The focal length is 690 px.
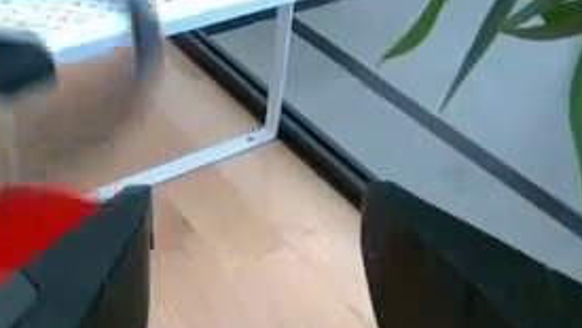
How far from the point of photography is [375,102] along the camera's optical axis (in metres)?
2.132

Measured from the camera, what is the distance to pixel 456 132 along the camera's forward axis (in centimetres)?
206.1

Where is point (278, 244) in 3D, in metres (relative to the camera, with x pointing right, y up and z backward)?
(-0.011, -0.054, -0.478)

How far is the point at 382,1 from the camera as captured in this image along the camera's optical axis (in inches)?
105.16

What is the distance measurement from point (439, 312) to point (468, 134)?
2.039 m

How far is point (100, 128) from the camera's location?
0.546m

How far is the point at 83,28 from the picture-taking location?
0.405 metres

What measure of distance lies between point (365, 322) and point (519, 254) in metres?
0.365

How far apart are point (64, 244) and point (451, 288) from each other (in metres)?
0.044

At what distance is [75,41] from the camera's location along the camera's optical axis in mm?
394

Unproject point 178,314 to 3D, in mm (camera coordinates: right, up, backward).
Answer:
(-70, -91, -423)

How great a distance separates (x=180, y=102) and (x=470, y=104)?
1719 mm

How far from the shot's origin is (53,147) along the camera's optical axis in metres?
0.523

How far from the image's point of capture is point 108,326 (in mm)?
74

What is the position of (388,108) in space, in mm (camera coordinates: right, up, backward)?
(280, 169, -2110)

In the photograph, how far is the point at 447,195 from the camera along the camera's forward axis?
184.6cm

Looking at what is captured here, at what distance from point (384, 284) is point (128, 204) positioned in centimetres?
3.7
